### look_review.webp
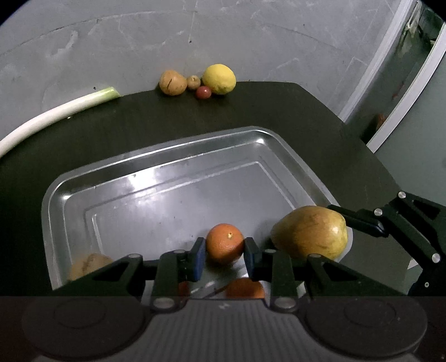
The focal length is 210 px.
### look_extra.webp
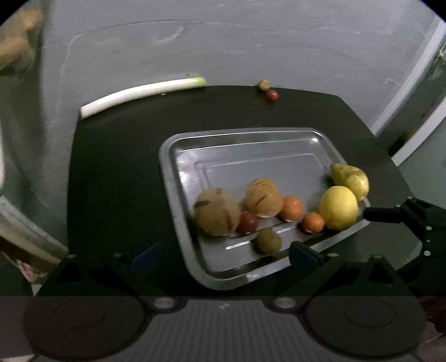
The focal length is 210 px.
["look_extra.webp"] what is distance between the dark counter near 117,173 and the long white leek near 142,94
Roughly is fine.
165mm or so.

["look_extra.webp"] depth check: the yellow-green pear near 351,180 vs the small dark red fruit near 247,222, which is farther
I'd go with the yellow-green pear.

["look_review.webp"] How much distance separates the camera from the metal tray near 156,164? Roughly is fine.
214mm or so.

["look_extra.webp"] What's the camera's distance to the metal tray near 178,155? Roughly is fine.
Maybe 269mm.

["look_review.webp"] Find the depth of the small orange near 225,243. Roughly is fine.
That's 148mm.

